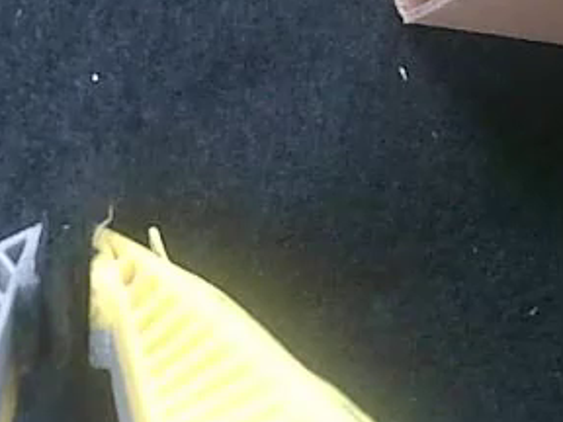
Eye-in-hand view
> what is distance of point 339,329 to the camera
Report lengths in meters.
Close to 0.141m.
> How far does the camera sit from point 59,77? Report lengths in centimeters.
Around 13.3cm.
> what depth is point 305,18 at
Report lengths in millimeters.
I'd say 140mm.
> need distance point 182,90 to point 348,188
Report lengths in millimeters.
It comes to 30mm.
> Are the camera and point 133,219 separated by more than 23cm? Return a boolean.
False
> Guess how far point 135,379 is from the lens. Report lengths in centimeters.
Approximately 9.8cm.
